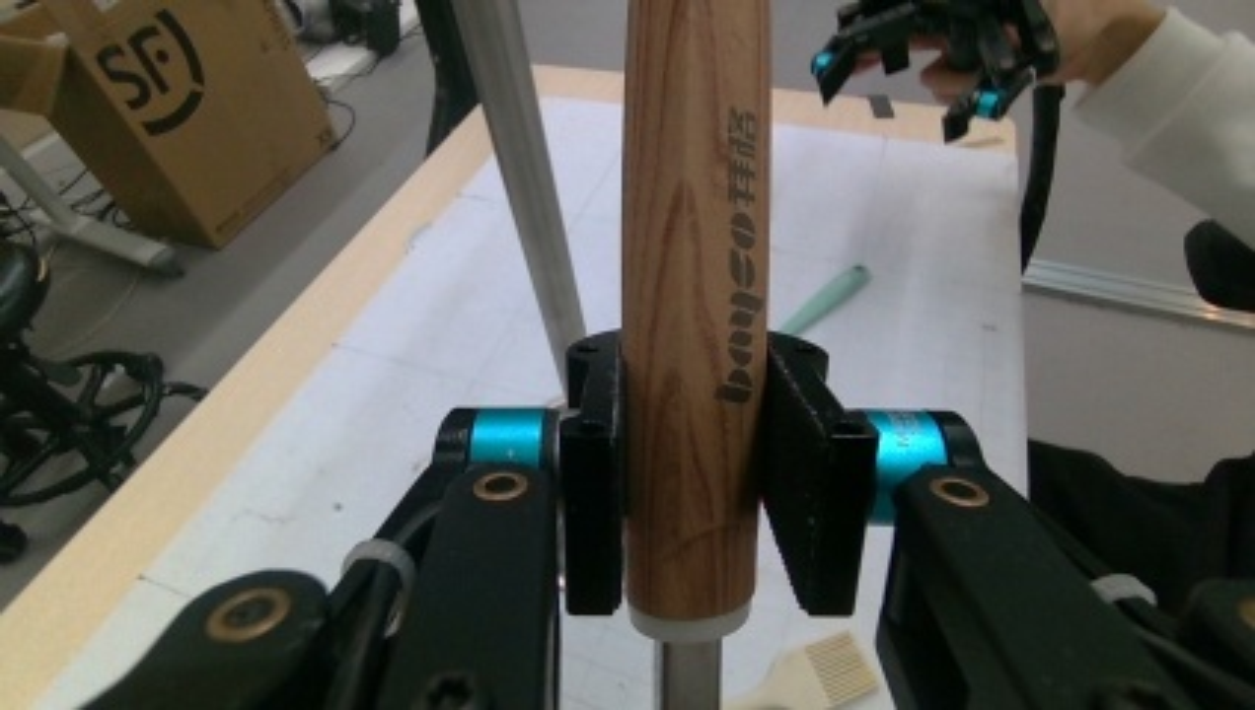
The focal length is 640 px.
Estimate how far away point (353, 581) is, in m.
0.061
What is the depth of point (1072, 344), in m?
1.234
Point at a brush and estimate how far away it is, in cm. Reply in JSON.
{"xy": [821, 675], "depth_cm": 32.5}
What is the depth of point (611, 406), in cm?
8.2
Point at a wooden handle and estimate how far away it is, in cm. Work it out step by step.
Position in the image: (700, 57)
Opposite edges: (623, 312), (765, 312)
Span in the image = 765 - 623 = 142 px
Actual span ≈ 2.0 cm
Depth = focal length · actual span / span in the image = 640 · 2.0 / 142 = 9.0 cm
